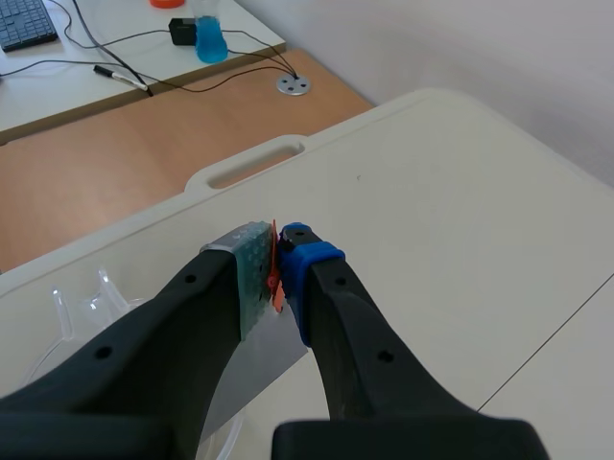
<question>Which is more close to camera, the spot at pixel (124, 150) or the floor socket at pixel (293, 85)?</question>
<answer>The spot at pixel (124, 150).</answer>
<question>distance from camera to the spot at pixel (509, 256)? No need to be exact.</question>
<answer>31cm.</answer>
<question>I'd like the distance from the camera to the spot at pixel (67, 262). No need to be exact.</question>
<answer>28cm.</answer>
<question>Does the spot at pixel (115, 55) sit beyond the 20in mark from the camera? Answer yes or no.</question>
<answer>Yes.</answer>
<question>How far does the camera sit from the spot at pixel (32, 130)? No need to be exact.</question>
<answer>68cm.</answer>
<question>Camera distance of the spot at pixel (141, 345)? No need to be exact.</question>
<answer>7cm.</answer>
